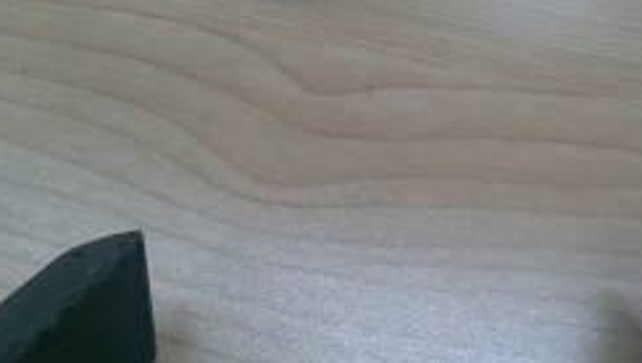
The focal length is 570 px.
<question>The surface at [417, 361] nearer to the lens than the surface at [485, 130]? Format: JSON</question>
<answer>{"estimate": true}</answer>
<question>Distance from camera: which is greater, the surface at [6, 359] or the surface at [193, 193]? Format: JSON</question>
<answer>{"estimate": "surface at [193, 193]"}</answer>
<question>Is the surface at [9, 106] less than 27 centimeters away from where the picture was taken? Format: JSON</question>
<answer>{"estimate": true}</answer>
<question>How much distance lies between the surface at [327, 311] and the surface at [485, 130], point to point in centimeters? Format: JSON</question>
<answer>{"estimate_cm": 5.3}</answer>
